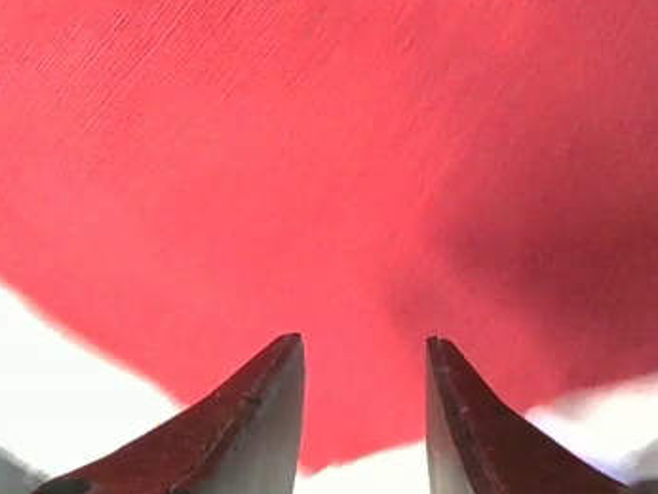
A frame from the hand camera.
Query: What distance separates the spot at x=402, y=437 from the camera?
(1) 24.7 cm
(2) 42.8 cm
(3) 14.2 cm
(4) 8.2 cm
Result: (1)
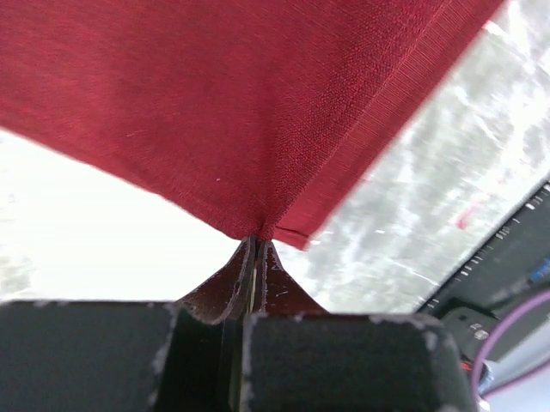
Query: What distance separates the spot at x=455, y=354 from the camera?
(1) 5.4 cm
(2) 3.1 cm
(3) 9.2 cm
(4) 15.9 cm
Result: (2)
